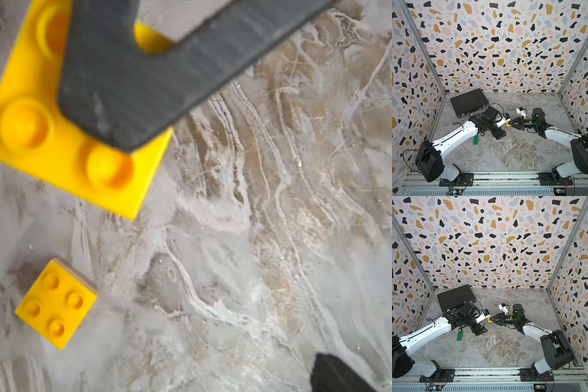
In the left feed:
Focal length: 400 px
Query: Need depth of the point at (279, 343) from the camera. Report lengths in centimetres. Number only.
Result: 27.8
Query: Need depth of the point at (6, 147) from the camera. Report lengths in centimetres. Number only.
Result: 6.5
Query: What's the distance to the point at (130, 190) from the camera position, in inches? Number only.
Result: 2.7
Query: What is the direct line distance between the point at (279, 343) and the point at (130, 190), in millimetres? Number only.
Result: 235
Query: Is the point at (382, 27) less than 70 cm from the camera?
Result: Yes.
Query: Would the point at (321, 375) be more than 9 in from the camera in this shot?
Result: No.
